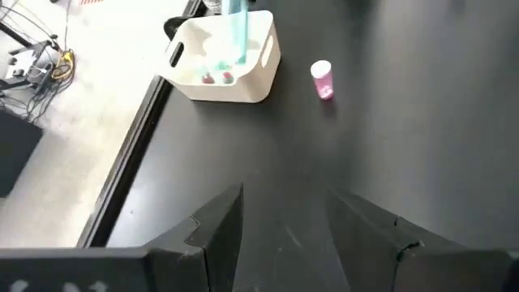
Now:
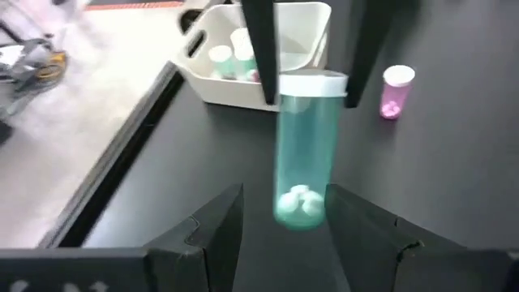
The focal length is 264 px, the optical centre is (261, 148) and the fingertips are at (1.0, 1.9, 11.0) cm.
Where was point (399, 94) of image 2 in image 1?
[325, 82]
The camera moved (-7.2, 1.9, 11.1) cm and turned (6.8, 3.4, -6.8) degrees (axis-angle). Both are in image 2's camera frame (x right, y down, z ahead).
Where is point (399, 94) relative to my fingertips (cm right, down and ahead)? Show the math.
In image 1: (325, 82)
Lens distortion: small
Corrected for the turn = (325, 82) rotated by (-6.8, -3.4, 6.8) degrees = (313, 122)
Shift in x = 313 - 399 = -86 px
Pixels from centre = 313 - 261 = 52 px
Depth = (focal length * move right - pixels from centre * move ahead) / shift = (264 * (-7.2) - 52 * 11.1) / (-86) = (-1900.8 - 577.2) / (-86) = -2478 / (-86) = 28.8 cm
Right of the camera ≈ 15.2 cm
Down from the camera ≈ -6.0 cm
Offset = (right, down, depth) - fingertips = (15.2, -6.0, 28.8) - (1.0, 1.9, 11.0) = (14.2, -7.9, 17.8) cm
Would the fingertips close on that exact spot? no
